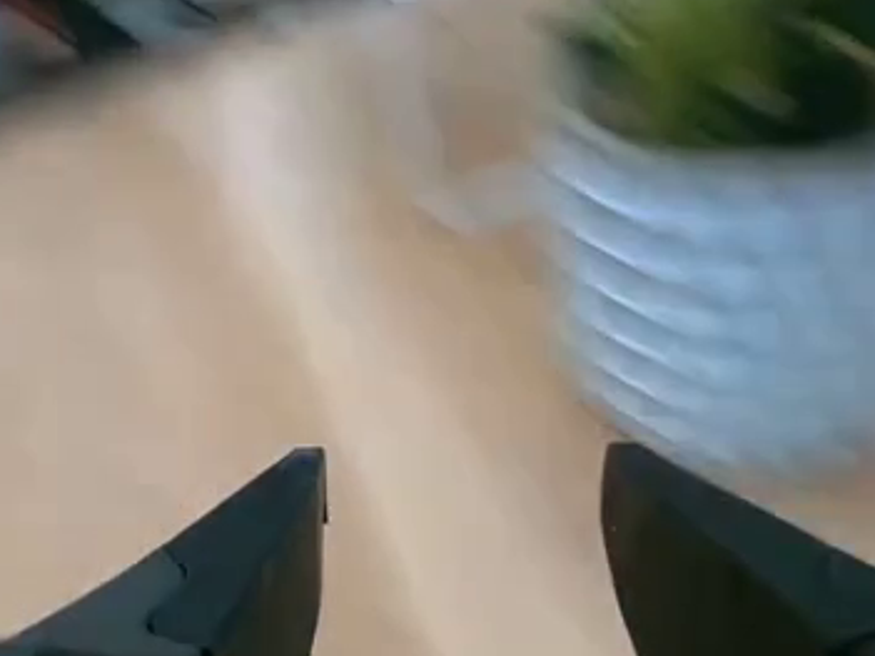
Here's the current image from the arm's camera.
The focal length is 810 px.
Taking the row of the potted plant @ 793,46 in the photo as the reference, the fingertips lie below it.
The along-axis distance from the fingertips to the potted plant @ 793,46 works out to 11cm.
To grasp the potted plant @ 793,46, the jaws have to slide right.
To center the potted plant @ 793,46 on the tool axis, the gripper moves 9cm right and 5cm up.
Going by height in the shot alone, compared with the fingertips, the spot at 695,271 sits higher.
